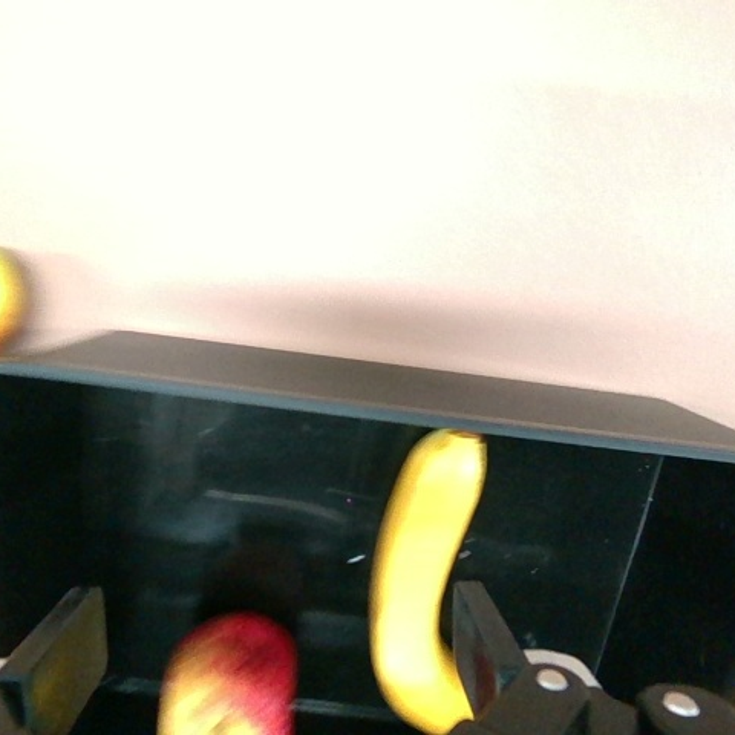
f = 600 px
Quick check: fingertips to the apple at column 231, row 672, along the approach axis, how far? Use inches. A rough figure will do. 5
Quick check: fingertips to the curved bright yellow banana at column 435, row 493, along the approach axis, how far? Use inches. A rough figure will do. 5
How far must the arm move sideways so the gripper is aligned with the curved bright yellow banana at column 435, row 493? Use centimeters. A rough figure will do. right: 7
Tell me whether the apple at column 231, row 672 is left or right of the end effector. left
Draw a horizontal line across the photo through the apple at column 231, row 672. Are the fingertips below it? no
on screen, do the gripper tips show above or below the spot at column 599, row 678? above
